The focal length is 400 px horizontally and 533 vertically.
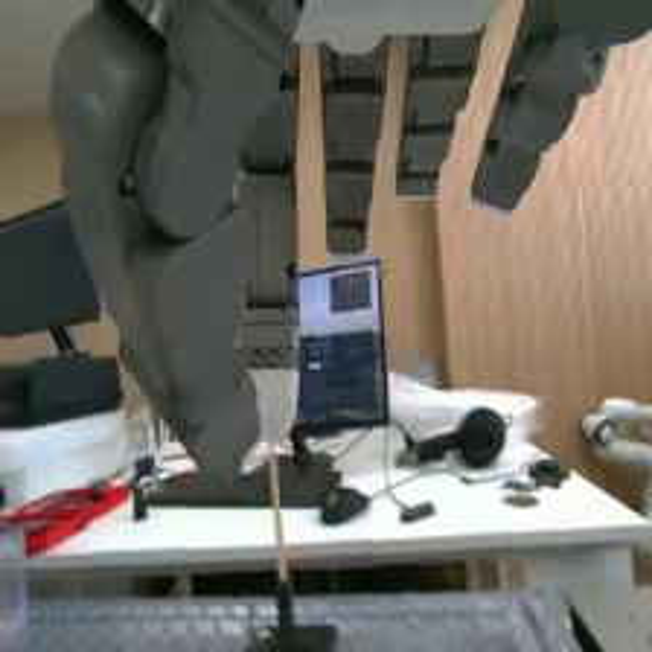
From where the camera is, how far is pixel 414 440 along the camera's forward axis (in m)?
1.040

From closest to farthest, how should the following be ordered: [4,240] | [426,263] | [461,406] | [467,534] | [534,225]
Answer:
[467,534], [461,406], [4,240], [534,225], [426,263]

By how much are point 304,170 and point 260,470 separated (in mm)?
2065

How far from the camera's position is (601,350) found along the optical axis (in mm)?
2423

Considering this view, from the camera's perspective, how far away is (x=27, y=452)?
103.2cm

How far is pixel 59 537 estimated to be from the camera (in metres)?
0.745

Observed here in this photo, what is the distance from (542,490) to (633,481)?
208.2cm

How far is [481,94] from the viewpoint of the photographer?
7.881ft

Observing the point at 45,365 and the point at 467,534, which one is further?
the point at 45,365

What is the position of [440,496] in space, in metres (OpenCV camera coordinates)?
(0.215, 0.251, 0.771)

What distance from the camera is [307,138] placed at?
2.765 m

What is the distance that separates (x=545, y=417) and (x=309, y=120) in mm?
2087

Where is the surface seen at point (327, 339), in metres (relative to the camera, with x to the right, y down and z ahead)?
(-0.007, 0.028, 1.037)

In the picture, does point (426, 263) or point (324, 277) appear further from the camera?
point (426, 263)

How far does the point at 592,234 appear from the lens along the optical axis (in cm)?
244.5

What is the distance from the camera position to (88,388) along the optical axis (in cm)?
124.3

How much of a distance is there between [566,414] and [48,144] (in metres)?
3.788

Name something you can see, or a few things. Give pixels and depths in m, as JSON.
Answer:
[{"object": "thin brown stick", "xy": [277, 510], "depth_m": 0.305}, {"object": "monitor", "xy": [342, 347], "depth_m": 1.023}]
